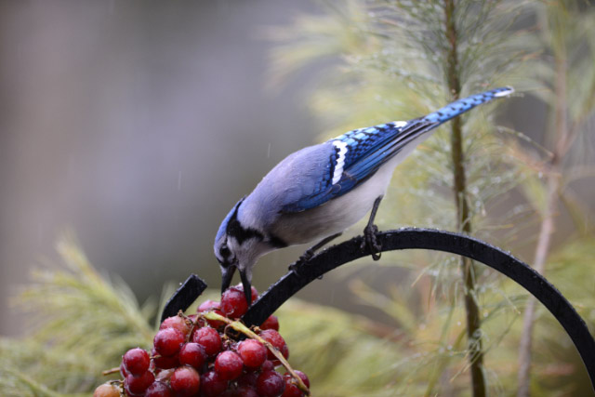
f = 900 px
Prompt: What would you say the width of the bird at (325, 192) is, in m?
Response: 0.099m

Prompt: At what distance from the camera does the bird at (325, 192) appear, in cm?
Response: 66.4cm

